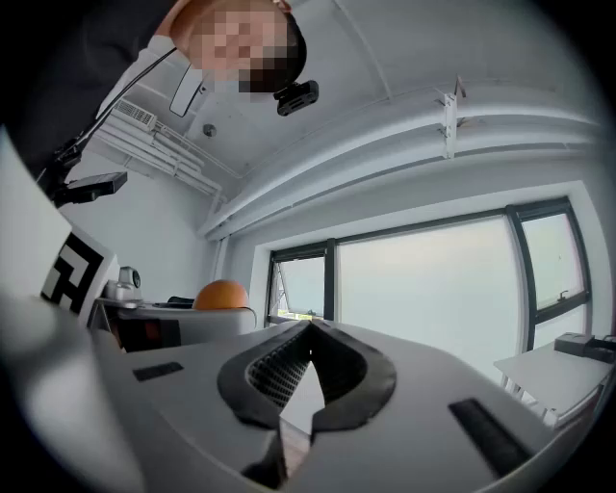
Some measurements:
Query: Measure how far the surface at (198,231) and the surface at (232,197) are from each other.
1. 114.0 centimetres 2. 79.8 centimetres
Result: 2
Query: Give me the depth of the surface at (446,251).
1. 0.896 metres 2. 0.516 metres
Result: 1
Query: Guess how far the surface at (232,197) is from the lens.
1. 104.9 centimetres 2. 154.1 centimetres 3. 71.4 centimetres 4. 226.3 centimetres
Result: 4
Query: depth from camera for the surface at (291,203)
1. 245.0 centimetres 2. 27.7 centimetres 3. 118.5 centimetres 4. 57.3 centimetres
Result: 3
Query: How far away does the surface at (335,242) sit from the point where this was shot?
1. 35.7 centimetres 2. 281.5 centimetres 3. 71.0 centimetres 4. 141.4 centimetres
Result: 4
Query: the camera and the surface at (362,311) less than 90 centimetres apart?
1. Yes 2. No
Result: 2
